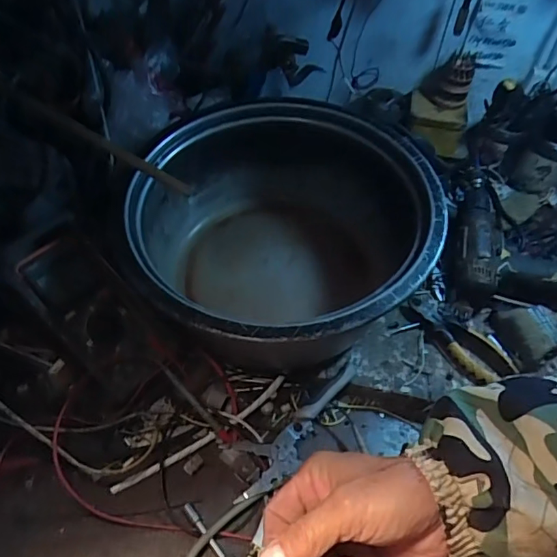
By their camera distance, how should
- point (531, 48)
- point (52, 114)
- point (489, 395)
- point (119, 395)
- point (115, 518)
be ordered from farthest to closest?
point (531, 48), point (119, 395), point (115, 518), point (52, 114), point (489, 395)

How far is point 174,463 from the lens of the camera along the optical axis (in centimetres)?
55.2

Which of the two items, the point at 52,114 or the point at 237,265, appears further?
the point at 237,265

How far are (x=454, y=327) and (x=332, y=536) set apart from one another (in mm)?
411

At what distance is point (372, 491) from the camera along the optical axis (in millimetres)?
303

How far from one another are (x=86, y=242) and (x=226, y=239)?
0.195m

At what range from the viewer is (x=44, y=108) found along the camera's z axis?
1.444 feet

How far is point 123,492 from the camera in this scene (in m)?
0.529

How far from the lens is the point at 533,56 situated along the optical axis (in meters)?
0.812

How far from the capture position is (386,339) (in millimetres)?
662

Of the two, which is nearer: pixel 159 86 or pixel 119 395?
pixel 119 395

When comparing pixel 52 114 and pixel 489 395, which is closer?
pixel 489 395

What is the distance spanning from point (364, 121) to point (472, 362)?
1.092 ft

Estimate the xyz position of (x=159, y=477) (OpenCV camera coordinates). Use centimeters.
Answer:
(-12.7, 21.1, 54.0)

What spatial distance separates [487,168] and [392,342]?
1.385ft

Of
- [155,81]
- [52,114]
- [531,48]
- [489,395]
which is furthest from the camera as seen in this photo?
[531,48]

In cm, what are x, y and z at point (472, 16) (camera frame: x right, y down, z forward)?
(30.1, -40.7, 79.0)

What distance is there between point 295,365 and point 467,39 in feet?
1.987

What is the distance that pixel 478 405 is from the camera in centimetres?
33.7

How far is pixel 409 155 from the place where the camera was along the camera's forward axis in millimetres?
606

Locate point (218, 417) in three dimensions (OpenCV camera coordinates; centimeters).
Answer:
(-6.7, 15.6, 57.2)

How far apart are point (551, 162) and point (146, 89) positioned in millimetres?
652

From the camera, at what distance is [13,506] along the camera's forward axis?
50.6 cm
